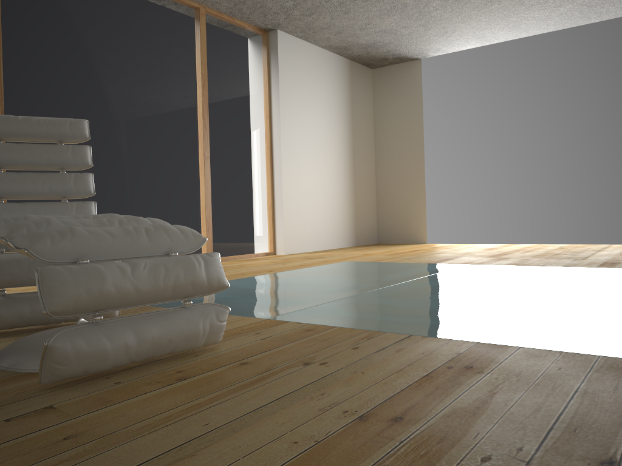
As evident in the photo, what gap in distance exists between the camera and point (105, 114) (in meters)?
4.27

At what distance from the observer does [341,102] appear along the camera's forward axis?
6.87 m

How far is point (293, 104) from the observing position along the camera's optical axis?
603 centimetres

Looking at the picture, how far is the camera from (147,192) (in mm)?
4575

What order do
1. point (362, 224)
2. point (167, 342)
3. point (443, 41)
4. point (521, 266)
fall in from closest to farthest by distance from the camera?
point (167, 342), point (521, 266), point (443, 41), point (362, 224)

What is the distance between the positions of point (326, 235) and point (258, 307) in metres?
4.10

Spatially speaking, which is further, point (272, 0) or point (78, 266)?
point (272, 0)

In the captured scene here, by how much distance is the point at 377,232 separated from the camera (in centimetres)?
754

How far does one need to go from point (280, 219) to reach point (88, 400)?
4.64m

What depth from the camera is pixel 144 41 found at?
458 cm

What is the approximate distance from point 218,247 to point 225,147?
1.00 meters

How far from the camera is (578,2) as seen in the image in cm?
533

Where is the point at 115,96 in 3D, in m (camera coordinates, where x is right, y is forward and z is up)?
(-1.57, 4.34, 0.97)

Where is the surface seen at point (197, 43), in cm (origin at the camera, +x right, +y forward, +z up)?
(-107, 508, 164)

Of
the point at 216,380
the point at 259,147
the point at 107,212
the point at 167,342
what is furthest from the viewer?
the point at 259,147

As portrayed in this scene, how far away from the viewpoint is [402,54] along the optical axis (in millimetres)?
6915

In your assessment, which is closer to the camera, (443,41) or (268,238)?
(268,238)

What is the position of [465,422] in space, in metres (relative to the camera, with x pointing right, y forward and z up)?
(0.30, 1.03, -0.39)

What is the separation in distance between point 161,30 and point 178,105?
660 millimetres

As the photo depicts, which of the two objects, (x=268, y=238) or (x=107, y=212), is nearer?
(x=107, y=212)

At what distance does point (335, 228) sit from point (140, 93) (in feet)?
9.85

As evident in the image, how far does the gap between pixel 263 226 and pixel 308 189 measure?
0.77m

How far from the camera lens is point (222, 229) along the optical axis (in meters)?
5.28
